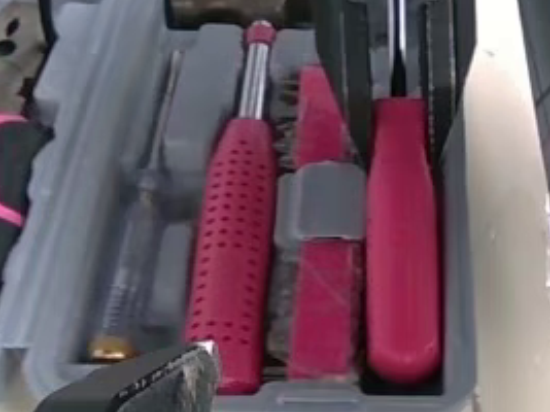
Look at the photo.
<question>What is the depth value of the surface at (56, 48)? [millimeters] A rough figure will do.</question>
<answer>306 mm.</answer>
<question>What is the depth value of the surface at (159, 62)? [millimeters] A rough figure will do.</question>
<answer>305 mm.</answer>
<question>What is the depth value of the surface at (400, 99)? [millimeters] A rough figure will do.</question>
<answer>271 mm.</answer>
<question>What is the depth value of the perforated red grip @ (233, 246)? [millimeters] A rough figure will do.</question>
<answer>242 mm.</answer>
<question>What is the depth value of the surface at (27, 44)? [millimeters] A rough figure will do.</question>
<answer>306 mm.</answer>
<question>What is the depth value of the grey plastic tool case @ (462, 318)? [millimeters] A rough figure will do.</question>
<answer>222 mm.</answer>
